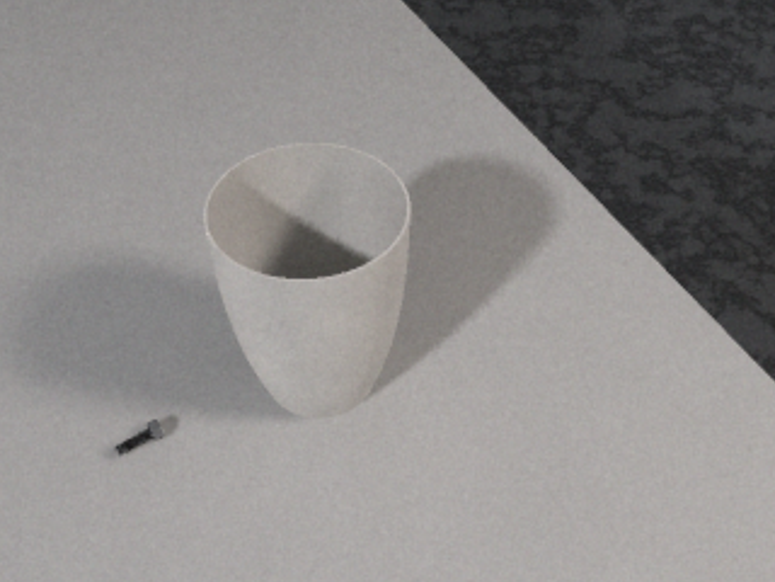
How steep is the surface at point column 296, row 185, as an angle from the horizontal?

88°

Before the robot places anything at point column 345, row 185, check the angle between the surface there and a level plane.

88°

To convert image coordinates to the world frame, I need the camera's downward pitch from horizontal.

47°

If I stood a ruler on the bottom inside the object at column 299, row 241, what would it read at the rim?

108 millimeters

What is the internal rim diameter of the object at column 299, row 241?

84 millimeters

